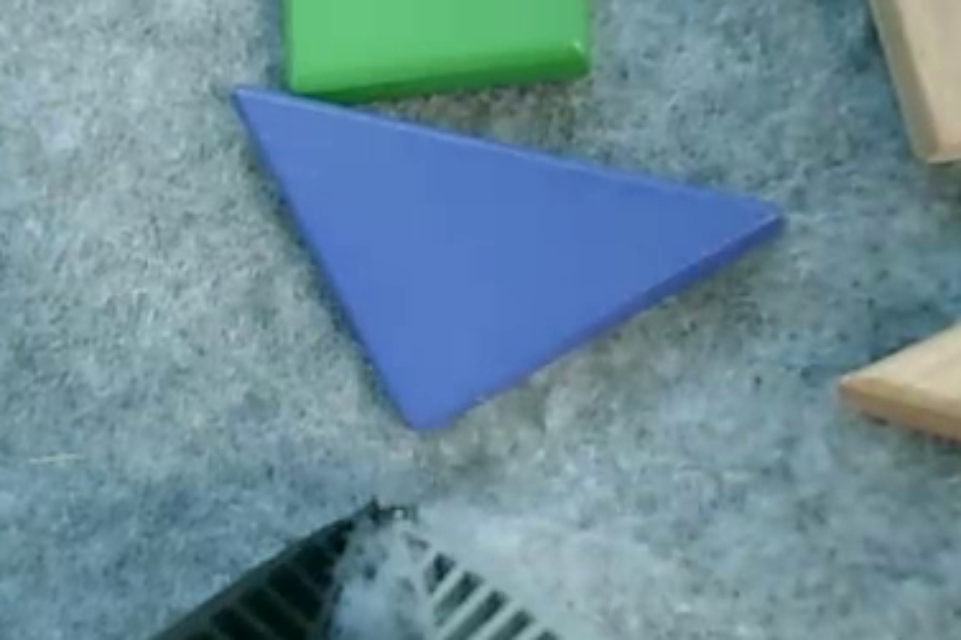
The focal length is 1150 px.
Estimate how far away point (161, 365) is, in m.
0.14
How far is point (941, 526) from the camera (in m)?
0.12
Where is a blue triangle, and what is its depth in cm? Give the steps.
Pixel: (477, 258)
Opposite edges: (449, 421), (511, 145)
Size in pixels = sqrt((511 - 449)**2 + (421 - 145)**2) = 283 px
Physical size ~ 3.1 cm
Depth = focal length * physical size / size in pixels = 1150 * 3.1 / 283 = 12.6 cm
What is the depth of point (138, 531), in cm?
14.1
